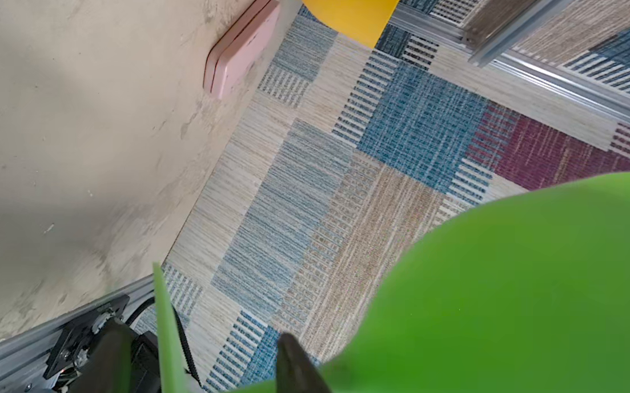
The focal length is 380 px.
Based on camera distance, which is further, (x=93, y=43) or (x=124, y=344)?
(x=93, y=43)

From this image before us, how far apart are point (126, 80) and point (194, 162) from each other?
1.103 feet

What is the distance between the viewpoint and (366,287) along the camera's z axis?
875 mm

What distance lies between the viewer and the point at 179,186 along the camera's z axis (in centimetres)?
59.7

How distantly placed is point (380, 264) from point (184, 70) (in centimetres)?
61.1

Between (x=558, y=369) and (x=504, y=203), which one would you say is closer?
(x=558, y=369)

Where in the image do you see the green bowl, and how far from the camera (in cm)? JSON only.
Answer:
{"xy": [564, 337], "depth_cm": 10.7}

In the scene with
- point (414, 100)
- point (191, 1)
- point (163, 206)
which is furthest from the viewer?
point (414, 100)

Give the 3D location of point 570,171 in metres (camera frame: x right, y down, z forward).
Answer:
(0.473, -0.058, 0.920)

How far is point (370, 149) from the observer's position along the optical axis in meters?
0.895

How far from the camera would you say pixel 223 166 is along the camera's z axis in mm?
862

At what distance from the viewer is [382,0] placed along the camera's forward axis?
0.337 meters

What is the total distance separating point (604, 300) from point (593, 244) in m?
0.012

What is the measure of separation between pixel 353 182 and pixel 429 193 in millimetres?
148

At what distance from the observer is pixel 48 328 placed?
37.9 centimetres

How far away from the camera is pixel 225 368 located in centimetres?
85.0

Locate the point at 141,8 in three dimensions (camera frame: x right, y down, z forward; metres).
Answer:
(-0.129, -0.133, 0.254)

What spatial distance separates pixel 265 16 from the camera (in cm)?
49.8
